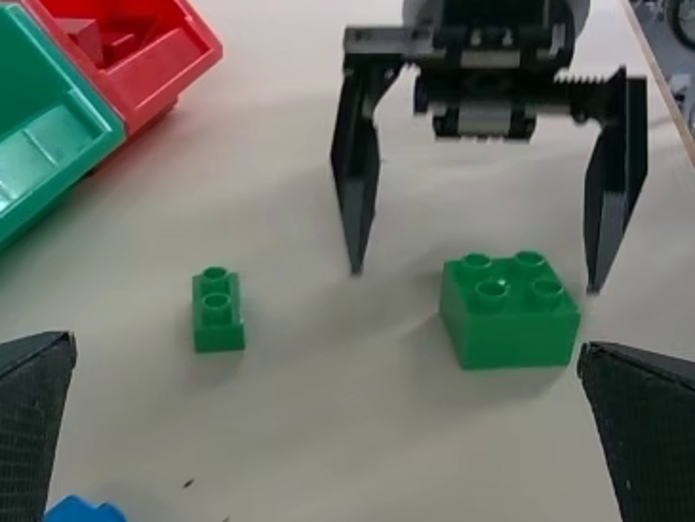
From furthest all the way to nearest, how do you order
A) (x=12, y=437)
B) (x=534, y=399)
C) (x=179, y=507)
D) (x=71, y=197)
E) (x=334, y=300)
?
(x=71, y=197) > (x=334, y=300) > (x=534, y=399) > (x=179, y=507) > (x=12, y=437)

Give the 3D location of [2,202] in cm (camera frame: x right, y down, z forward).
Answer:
(-10.9, -1.9, 23.0)

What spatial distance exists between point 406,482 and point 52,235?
17.1 cm

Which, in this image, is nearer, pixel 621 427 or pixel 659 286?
pixel 621 427

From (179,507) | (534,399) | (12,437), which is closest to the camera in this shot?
(12,437)

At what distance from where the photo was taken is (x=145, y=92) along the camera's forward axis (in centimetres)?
32.3

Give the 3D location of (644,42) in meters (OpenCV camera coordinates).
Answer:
(0.182, -0.134, 0.490)

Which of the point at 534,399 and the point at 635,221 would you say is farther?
the point at 635,221

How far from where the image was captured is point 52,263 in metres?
0.259

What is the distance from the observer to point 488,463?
18.4cm

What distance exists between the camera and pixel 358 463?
7.18 inches

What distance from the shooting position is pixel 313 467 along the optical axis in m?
0.181

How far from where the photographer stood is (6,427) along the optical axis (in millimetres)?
72

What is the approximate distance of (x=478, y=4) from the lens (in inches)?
9.20

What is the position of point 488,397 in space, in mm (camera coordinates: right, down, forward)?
(38, 38, 207)

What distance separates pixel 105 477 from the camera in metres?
0.176

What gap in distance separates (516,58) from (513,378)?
9.6 centimetres

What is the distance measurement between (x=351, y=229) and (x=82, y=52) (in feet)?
0.438

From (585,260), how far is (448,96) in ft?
0.239

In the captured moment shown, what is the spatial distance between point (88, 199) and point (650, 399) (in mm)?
260

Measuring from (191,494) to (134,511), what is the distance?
1.4 cm

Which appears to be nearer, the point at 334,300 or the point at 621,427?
the point at 621,427

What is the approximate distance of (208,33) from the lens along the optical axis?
0.388 meters
